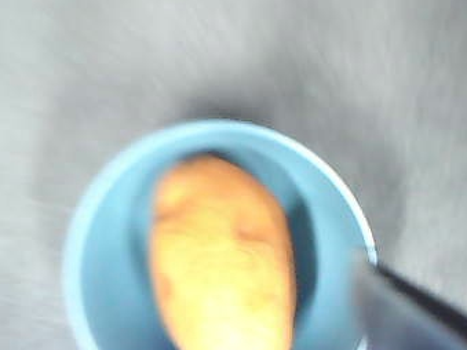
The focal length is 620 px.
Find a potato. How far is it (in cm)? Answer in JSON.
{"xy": [223, 272], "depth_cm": 23.5}
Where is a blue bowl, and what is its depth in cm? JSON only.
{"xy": [115, 332], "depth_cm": 26.0}
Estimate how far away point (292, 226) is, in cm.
28.6
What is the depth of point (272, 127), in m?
0.30
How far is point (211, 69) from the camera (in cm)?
30.4
